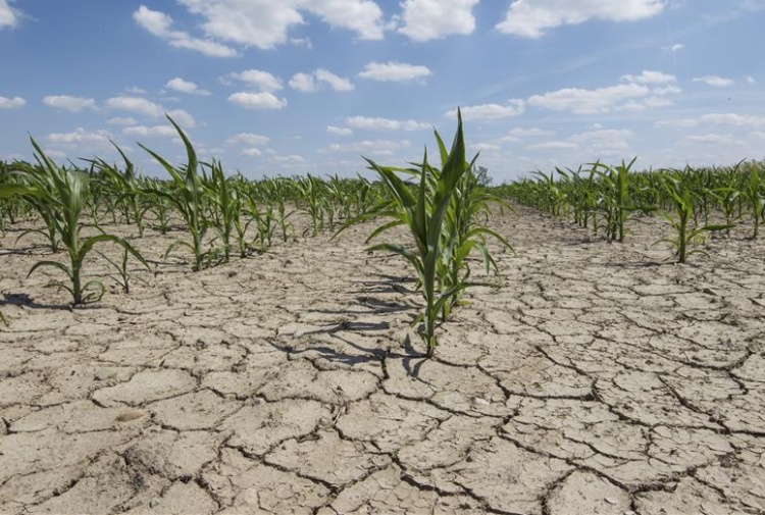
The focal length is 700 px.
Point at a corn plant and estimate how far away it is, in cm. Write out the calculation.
Pixel: (425, 226)
Edges: (429, 355), (436, 135)
Apparent span = sqrt((436 - 429)^2 + (355 - 135)^2) = 220 px
Real span: about 32.0 cm
Depth = focal length * real span / apparent span = 700 * 32.0 / 220 = 101.8 cm
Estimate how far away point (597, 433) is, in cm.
81.6
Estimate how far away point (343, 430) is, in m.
0.831
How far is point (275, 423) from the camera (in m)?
0.845
